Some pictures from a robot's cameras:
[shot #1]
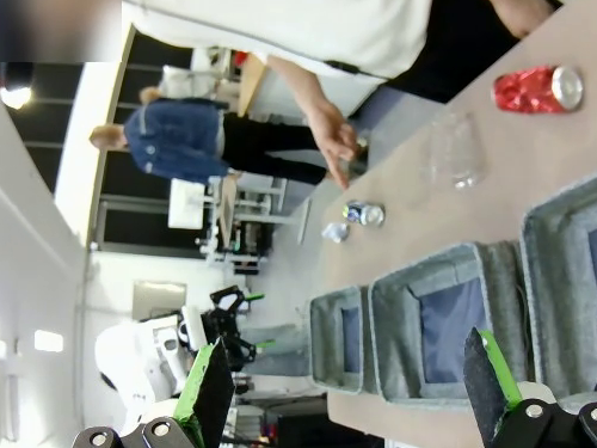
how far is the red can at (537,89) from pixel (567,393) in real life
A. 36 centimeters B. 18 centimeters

A. 36 centimeters

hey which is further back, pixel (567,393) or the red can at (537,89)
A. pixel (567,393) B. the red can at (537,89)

B. the red can at (537,89)

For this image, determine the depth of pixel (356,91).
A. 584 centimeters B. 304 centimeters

B. 304 centimeters

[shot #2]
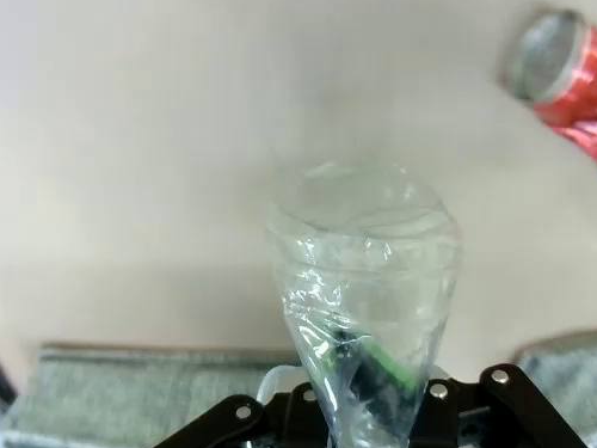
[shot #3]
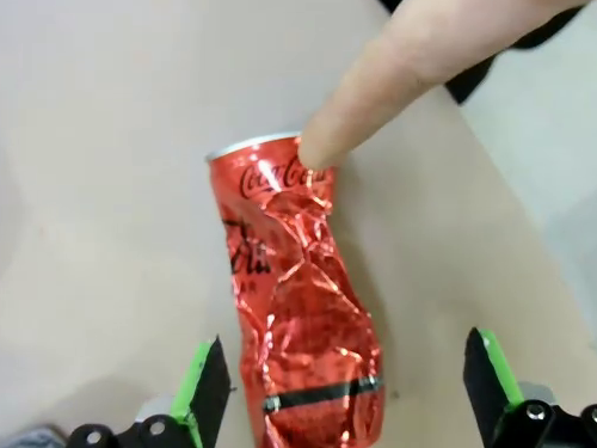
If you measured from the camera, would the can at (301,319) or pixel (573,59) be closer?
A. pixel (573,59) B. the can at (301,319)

B. the can at (301,319)

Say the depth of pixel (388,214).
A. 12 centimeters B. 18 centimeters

B. 18 centimeters

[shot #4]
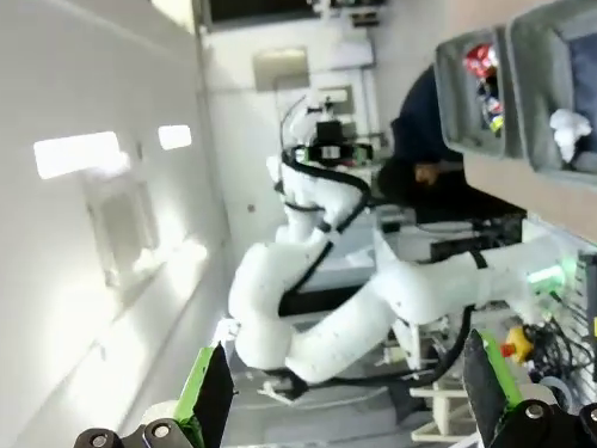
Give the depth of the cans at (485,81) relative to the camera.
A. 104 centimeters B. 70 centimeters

B. 70 centimeters

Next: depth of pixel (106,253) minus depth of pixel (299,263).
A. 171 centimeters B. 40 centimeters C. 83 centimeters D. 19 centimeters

A. 171 centimeters

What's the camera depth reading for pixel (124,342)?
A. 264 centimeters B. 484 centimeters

A. 264 centimeters

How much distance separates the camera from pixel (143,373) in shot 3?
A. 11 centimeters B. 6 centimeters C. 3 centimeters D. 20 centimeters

D. 20 centimeters

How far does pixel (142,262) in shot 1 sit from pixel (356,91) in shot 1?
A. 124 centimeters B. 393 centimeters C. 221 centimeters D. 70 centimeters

B. 393 centimeters

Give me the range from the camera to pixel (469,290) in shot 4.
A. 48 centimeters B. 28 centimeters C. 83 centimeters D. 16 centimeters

C. 83 centimeters

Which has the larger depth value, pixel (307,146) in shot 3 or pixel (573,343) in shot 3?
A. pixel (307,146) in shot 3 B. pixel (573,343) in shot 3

B. pixel (573,343) in shot 3

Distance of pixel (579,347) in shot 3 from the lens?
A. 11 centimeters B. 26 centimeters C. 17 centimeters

C. 17 centimeters

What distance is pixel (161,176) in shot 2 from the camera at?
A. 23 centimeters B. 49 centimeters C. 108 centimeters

A. 23 centimeters

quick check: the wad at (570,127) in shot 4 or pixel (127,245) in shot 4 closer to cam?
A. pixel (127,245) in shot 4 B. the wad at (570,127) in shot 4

B. the wad at (570,127) in shot 4

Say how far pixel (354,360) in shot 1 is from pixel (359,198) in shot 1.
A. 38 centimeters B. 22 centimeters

A. 38 centimeters

